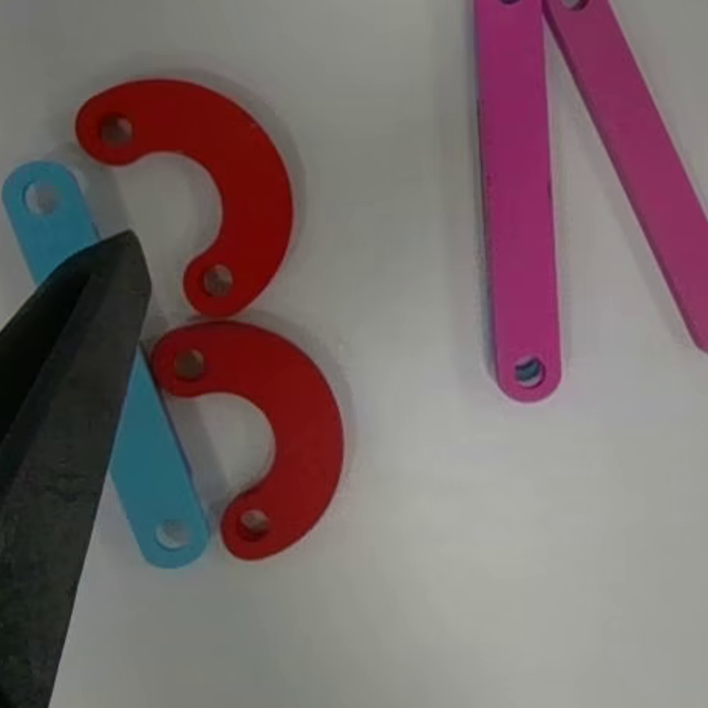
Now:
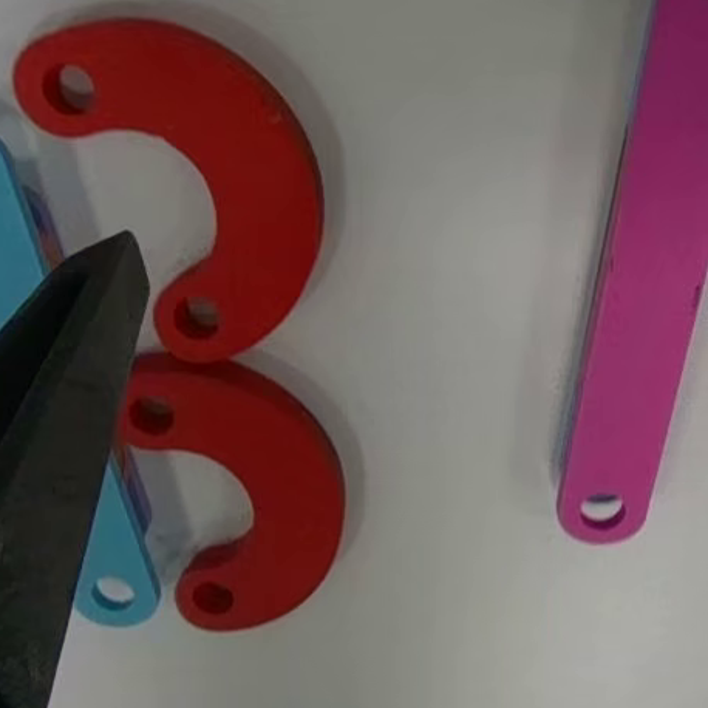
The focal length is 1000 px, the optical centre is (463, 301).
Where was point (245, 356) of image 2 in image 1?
[246, 312]
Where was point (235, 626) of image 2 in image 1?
[272, 550]
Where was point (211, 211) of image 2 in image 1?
[217, 201]
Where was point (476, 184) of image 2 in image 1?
[389, 159]
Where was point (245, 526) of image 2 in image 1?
[268, 452]
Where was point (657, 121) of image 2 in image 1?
[493, 83]
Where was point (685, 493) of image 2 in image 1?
[584, 363]
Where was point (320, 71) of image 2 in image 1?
[275, 102]
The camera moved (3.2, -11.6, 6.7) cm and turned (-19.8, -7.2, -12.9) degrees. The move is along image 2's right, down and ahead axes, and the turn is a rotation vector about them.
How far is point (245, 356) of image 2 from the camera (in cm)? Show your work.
Same point in image 1: (246, 312)
Lens distortion: small
Without the rotation = (246, 312) rotated by (19.8, 7.2, 12.9) degrees = (409, -79)
Shift in y = -79 - 356 = -435 px
Pixels from centre = -79 - 301 = -380 px
Depth = (focal length * move down - pixels from centre * move ahead) / shift = (1000 * (-11.6) - (-380) * 6.7) / (-435) = (-11600 - (-2546)) / (-435) = -9054 / (-435) = 20.8 cm
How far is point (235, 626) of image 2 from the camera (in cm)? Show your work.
Same point in image 1: (272, 550)
Lens distortion: small
Without the rotation = (272, 550) rotated by (19.8, 7.2, 12.9) degrees = (392, 167)
Shift in y = 167 - 626 = -459 px
Pixels from centre = 167 - 301 = -134 px
Depth = (focal length * move down - pixels from centre * move ahead) / shift = (1000 * (-11.6) - (-134) * 6.7) / (-459) = (-11600 - (-897.8)) / (-459) = -10702.2 / (-459) = 23.3 cm
